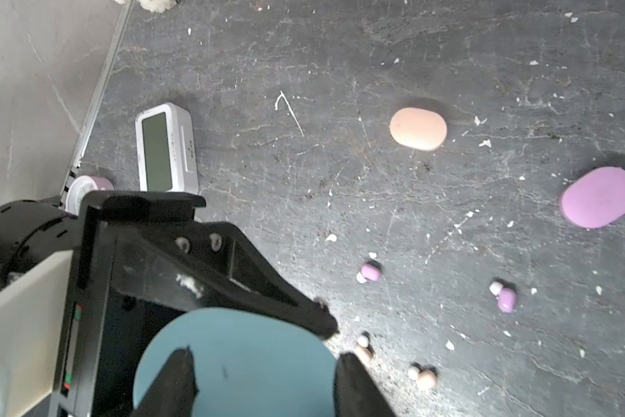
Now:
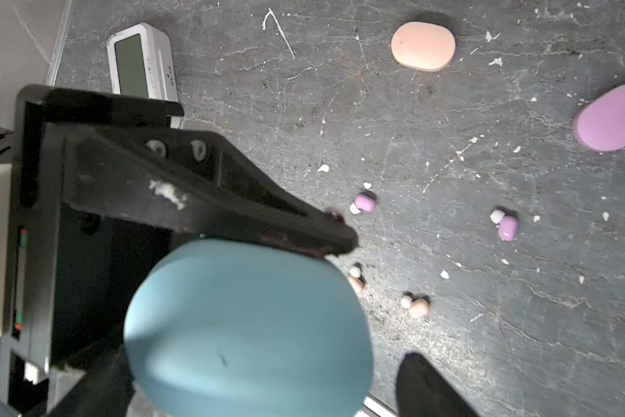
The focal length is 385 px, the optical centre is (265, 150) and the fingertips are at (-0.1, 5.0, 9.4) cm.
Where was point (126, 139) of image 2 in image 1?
[160, 237]
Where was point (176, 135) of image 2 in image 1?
[199, 230]
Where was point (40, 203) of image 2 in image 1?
[92, 286]
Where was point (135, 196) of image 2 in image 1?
[165, 286]
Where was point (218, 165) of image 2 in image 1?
[231, 255]
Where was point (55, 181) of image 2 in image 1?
[106, 270]
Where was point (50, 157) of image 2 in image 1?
[103, 251]
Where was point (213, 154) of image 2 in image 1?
[227, 245]
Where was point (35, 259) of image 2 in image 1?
[84, 331]
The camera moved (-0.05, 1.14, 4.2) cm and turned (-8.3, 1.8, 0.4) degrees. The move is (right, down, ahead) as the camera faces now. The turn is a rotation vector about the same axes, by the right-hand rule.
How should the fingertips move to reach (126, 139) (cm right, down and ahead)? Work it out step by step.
Same point in image 1: (160, 237)
Lens distortion: small, but non-square pixels can throw off triangulation
Depth by eye ~ 10.8 cm
Right of the camera = (x - centre x) * depth / focal length = (126 - 265) * 10.8 / 385 = -3.9 cm
Down from the camera = (y - centre y) * depth / focal length = (139 - 150) * 10.8 / 385 = -0.3 cm
Offset = (right, down, depth) - fingertips = (-3.9, -0.3, 10.8) - (-0.1, 5.0, 9.4) = (-3.8, -5.3, 1.4) cm
If I closed now, would that point be between the fingertips? no
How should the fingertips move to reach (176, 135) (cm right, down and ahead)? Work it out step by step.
Same point in image 1: (199, 230)
Lens distortion: small, but non-square pixels can throw off triangulation
Depth by eye ~ 13.0 cm
Right of the camera = (x - centre x) * depth / focal length = (176 - 265) * 13.0 / 385 = -3.0 cm
Down from the camera = (y - centre y) * depth / focal length = (135 - 150) * 13.0 / 385 = -0.5 cm
Offset = (right, down, depth) - fingertips = (-3.0, -0.5, 13.0) - (-0.1, 5.0, 9.4) = (-2.9, -5.5, 3.6) cm
If I closed now, would that point be between the fingertips? no
